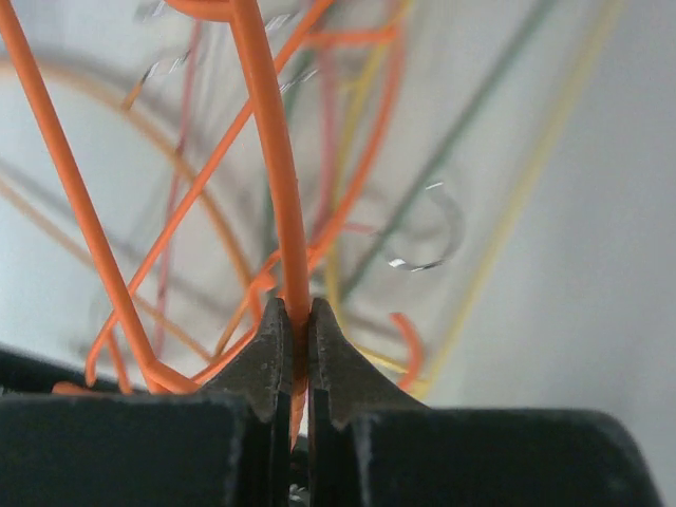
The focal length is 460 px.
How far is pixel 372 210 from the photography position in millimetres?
306

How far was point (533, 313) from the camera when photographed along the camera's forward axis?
29.7cm

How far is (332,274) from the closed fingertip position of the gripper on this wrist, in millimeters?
166

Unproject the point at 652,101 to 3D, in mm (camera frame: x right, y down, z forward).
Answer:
(179, -87, 271)

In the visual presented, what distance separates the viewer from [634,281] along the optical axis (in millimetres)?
285

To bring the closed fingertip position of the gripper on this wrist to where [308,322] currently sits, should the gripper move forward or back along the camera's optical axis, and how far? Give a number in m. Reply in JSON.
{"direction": "back", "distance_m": 0.031}

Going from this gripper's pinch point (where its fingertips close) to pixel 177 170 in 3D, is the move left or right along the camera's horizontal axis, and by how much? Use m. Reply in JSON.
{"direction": "left", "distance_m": 0.106}

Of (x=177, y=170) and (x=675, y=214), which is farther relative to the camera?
(x=177, y=170)

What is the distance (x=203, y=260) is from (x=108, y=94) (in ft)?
0.472

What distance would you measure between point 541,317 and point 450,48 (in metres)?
0.178

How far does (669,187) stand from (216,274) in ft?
0.959

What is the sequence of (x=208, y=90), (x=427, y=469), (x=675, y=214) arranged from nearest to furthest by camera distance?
1. (x=427, y=469)
2. (x=675, y=214)
3. (x=208, y=90)

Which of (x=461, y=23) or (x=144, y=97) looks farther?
(x=144, y=97)

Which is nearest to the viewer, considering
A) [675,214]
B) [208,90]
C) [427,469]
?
[427,469]

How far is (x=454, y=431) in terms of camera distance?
3.2 centimetres

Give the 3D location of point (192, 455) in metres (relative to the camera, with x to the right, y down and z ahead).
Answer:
(-0.010, 0.014, 0.030)

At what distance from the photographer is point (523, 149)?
0.286 metres

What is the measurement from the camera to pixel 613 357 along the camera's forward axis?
0.293 meters

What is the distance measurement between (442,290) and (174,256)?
0.195m

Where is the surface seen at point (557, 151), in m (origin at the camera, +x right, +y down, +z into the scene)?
(0.131, -0.061, 0.283)

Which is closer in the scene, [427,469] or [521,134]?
[427,469]

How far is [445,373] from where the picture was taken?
1.020 feet

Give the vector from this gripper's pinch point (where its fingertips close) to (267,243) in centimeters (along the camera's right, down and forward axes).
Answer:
(-3.8, -2.4, 17.2)

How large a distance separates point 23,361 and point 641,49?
504mm

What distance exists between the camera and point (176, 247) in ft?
1.097

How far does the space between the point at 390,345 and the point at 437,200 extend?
10.3 cm

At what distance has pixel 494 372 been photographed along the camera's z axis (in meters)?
0.306
